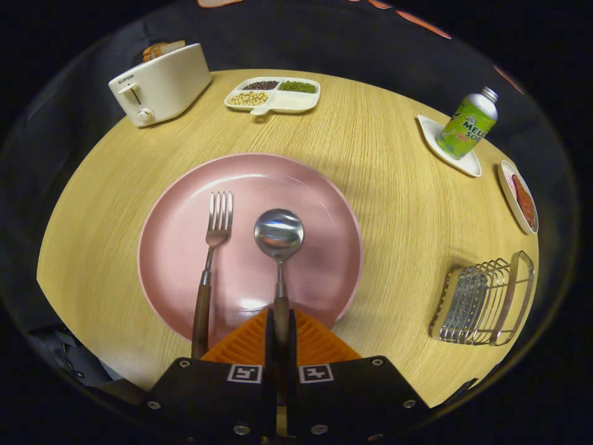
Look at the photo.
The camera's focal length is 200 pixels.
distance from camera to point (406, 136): 27.5 centimeters
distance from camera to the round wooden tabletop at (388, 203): 21.6 centimeters
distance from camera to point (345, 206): 17.7 centimeters
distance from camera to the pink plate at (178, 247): 17.2 centimeters
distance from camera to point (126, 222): 18.9 centimeters
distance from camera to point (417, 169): 24.4 centimeters
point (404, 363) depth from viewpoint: 13.8 centimeters
